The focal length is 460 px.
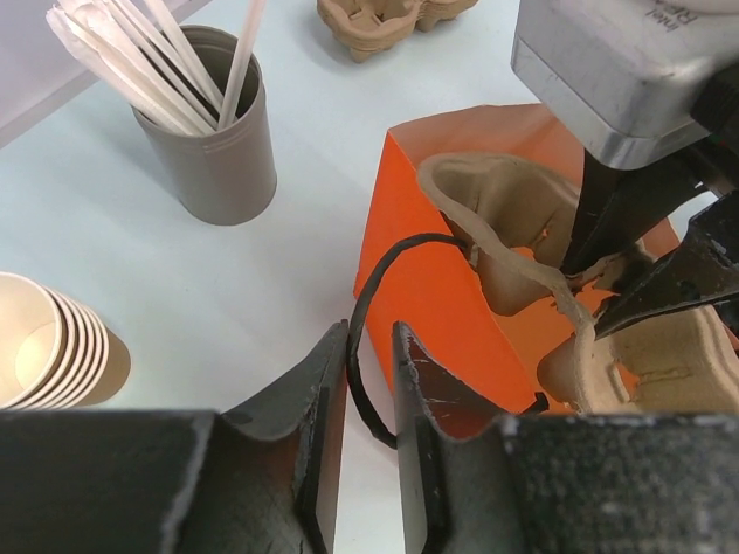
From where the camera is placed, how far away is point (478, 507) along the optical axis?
0.138 ft

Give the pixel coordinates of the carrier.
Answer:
[498,219]

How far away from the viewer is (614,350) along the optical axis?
218 mm

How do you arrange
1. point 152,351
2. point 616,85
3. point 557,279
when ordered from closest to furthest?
point 616,85
point 557,279
point 152,351

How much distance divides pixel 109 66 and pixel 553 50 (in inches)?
12.69

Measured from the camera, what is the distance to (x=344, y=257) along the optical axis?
48.3cm

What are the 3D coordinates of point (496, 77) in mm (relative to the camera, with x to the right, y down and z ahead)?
(164, -258, 588)

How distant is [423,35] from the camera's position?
595 millimetres

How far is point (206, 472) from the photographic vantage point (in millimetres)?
34

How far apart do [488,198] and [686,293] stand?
0.373ft

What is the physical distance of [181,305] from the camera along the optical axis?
44.6 centimetres

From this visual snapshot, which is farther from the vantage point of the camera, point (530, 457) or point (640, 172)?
point (640, 172)

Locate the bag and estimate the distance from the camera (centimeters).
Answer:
[428,289], 25.4 centimeters

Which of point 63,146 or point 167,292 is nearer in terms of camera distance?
point 167,292

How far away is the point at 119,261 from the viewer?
17.82 inches

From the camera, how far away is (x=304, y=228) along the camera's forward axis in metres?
0.489

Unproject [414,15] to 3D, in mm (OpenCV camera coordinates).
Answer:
(52, -302, 525)

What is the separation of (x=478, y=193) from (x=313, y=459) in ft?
0.673

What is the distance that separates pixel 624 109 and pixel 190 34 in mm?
386
